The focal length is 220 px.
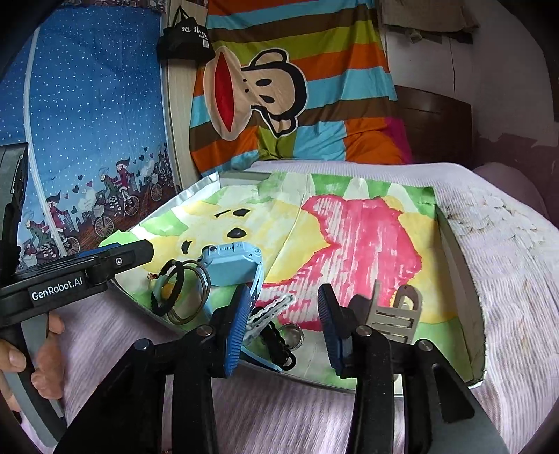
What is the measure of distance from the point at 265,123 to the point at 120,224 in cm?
92.2

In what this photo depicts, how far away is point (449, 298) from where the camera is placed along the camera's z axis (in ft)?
0.476

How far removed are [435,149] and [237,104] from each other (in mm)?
1319

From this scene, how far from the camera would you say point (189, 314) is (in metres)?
0.158

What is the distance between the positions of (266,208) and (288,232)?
61 mm

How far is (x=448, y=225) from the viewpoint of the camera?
192mm

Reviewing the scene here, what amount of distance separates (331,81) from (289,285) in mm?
1343

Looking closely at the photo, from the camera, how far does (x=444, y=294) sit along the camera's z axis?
15.1cm

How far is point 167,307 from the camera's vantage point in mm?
139

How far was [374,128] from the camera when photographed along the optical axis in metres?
1.018

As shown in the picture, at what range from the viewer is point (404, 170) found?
33.4 centimetres

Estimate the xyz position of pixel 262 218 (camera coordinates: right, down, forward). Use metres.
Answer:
(-0.023, -0.022, 0.273)

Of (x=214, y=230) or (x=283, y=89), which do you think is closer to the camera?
(x=214, y=230)

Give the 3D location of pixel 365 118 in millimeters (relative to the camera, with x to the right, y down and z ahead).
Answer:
(488, -668, 1031)

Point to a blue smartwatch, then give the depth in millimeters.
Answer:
[234, 262], 162 millimeters

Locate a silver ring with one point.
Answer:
[293,335]

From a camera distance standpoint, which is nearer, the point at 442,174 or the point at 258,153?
the point at 442,174

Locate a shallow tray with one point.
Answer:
[464, 279]

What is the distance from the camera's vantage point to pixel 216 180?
341mm
